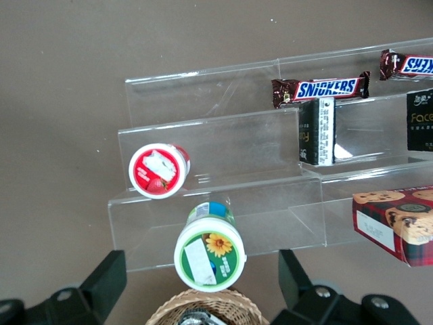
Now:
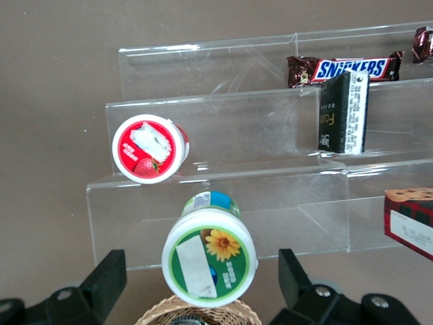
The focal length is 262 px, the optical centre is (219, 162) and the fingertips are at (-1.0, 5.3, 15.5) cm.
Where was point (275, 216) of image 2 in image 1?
[263, 219]
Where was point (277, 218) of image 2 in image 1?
[265, 221]
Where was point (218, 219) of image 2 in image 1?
[214, 225]
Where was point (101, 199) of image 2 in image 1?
[120, 212]
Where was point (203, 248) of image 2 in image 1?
[204, 248]
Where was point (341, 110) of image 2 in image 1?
[313, 130]
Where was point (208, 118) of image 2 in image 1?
[205, 139]
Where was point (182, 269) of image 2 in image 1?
[189, 264]
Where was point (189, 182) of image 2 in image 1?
[192, 195]
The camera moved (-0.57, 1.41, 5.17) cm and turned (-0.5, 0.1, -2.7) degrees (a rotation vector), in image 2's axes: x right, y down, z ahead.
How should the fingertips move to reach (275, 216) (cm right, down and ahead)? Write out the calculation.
Match in image 1: (263, 219)
Lens distortion: small
With the camera's turn undone = (263, 219) rotated by (0.5, -0.1, 2.7) degrees = (260, 219)
Parallax in x = 260 - 275 = -15 px
Pixels from centre = 260 - 219 = 41 px
Depth = (focal length * move right - pixels from centre * move ahead) / parallax = (262 * (-0.57) - 41 * 5.17) / (-15) = (-149.34 - 211.97) / (-15) = -361.31 / (-15) = 24.1 cm
Right of the camera = (x - centre x) * depth / focal length = (275 - 219) * 24.1 / 262 = 5.2 cm
Down from the camera = (y - centre y) * depth / focal length = (216 - 162) * 24.1 / 262 = 5.0 cm
Offset = (right, down, depth) - fingertips = (5.2, 5.0, 24.1) - (-1.0, 5.3, 15.5) = (6.2, -0.3, 8.6) cm
Between the fingers? no
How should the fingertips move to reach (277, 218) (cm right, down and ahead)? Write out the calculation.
Match in image 1: (265, 221)
Lens distortion: small
With the camera's turn undone = (265, 221) rotated by (0.5, -0.1, 2.7) degrees = (262, 221)
Parallax in x = 262 - 277 = -15 px
Pixels from centre = 262 - 219 = 43 px
Depth = (focal length * move right - pixels from centre * move ahead) / parallax = (262 * (-0.57) - 43 * 5.17) / (-15) = (-149.34 - 222.31) / (-15) = -371.65 / (-15) = 24.8 cm
Right of the camera = (x - centre x) * depth / focal length = (277 - 219) * 24.8 / 262 = 5.5 cm
Down from the camera = (y - centre y) * depth / focal length = (218 - 162) * 24.8 / 262 = 5.3 cm
Offset = (right, down, depth) - fingertips = (5.5, 5.3, 24.8) - (-1.0, 5.3, 15.5) = (6.5, 0.0, 9.3) cm
Between the fingers? no
